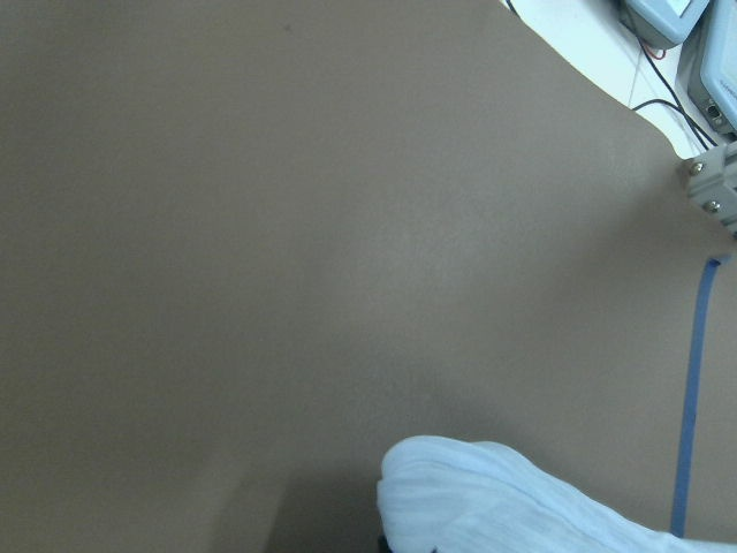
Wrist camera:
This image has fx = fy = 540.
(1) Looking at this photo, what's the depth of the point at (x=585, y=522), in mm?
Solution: approximately 211 mm
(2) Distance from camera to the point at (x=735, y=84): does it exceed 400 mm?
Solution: yes
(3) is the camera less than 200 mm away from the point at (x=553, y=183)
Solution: no
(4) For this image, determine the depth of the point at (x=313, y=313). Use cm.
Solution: approximately 20.7 cm
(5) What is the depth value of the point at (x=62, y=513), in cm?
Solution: approximately 15.4 cm
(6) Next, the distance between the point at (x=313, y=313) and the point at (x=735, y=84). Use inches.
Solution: approximately 24.9 in
